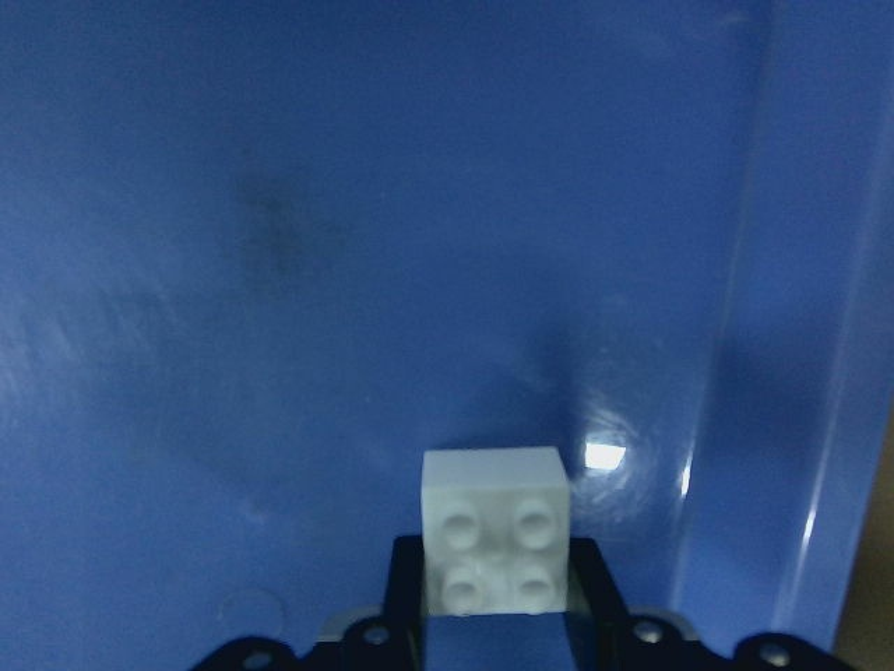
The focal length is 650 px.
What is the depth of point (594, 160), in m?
0.14
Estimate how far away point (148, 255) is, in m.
0.14
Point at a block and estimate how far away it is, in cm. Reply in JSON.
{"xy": [495, 503], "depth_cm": 13.9}
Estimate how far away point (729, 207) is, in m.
0.15
